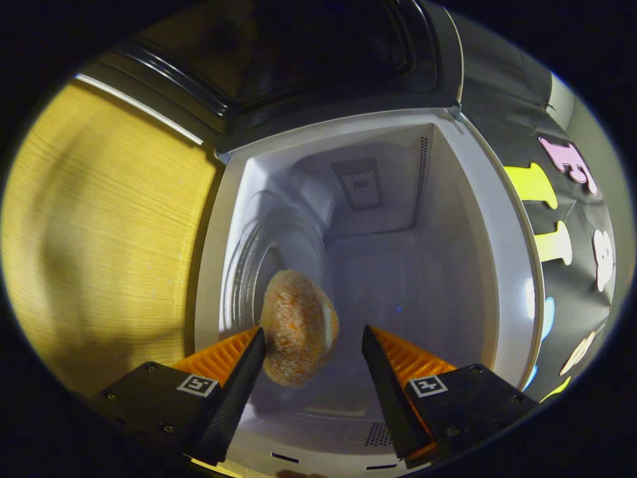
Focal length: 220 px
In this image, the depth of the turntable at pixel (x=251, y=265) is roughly 0.16 metres.
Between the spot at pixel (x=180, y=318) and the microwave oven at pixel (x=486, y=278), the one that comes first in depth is the microwave oven at pixel (x=486, y=278).
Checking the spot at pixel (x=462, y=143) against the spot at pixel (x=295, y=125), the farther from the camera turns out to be the spot at pixel (x=295, y=125).
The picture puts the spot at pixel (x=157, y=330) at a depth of 0.11 metres.
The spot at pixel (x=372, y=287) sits 0.36 metres from the camera.
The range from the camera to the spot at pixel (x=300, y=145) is 0.17 metres.
